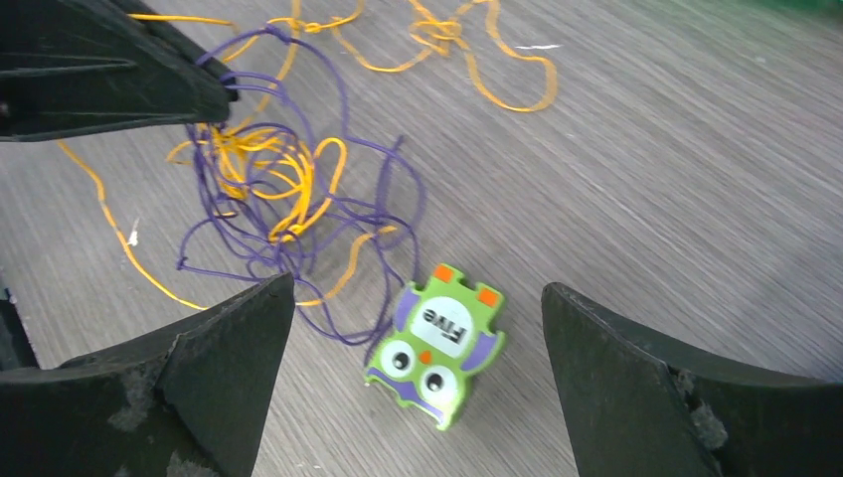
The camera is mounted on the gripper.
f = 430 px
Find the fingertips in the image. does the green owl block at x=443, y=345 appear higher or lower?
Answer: lower
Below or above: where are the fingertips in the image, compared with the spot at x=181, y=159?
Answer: below
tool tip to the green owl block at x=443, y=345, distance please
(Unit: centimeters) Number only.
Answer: 6.5
